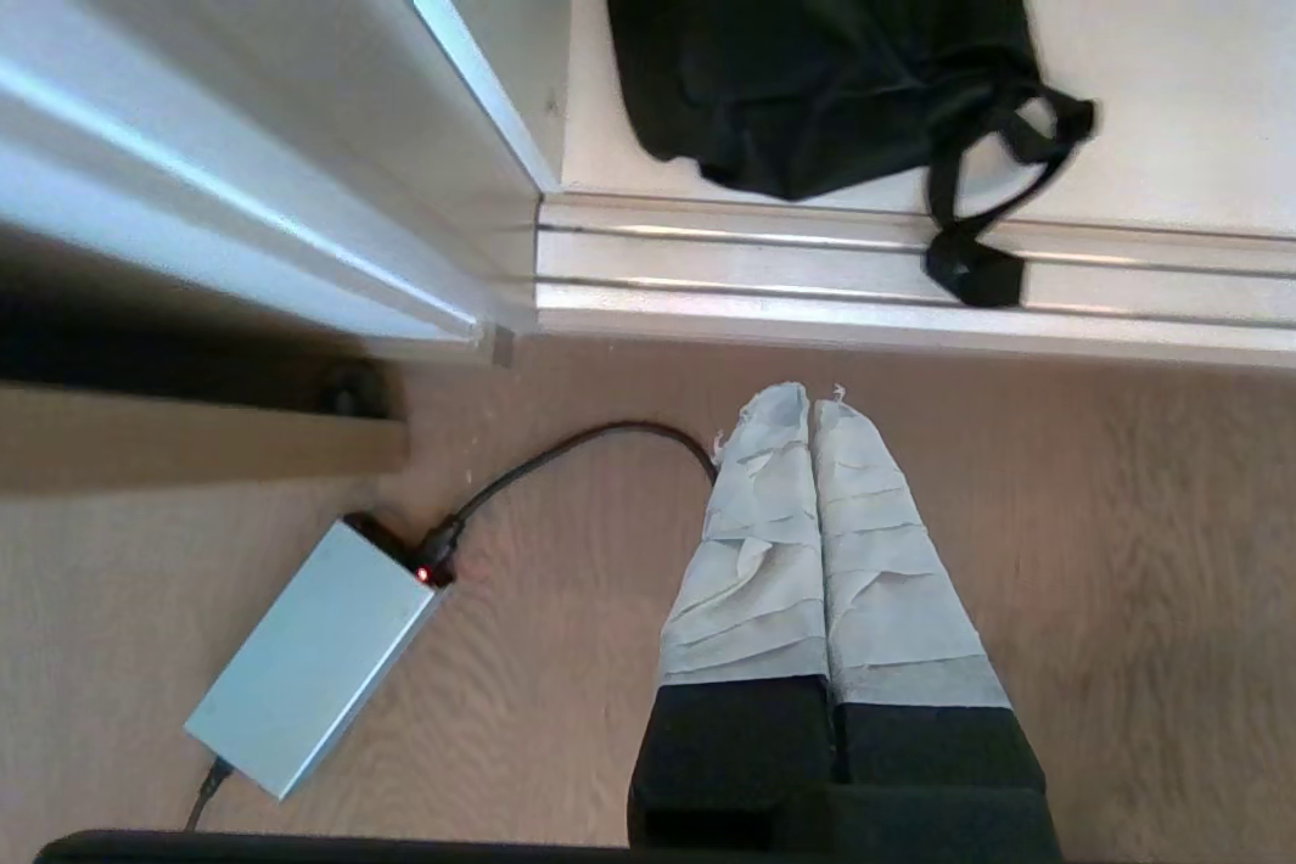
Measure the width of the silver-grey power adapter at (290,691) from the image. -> 0.110 m
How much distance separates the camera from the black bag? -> 0.578 m
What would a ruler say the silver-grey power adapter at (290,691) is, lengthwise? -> 0.223 m
